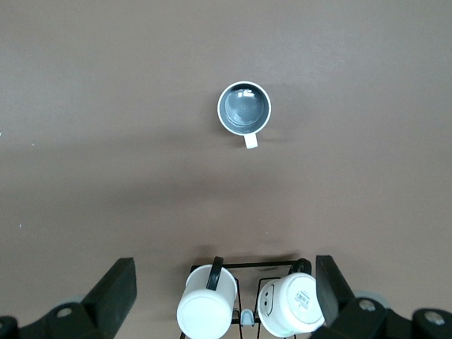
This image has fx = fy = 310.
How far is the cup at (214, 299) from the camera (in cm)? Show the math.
True span: about 8.5 cm
Opposite edges: (183, 293), (233, 303)
Span in the image = sqrt((233 - 183)^2 + (303 - 293)^2) = 51 px
Depth = focal length * true span / span in the image = 310 * 8.5 / 51 = 51.7 cm
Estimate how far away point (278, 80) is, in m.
0.555
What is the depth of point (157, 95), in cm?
56.2
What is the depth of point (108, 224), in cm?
61.3
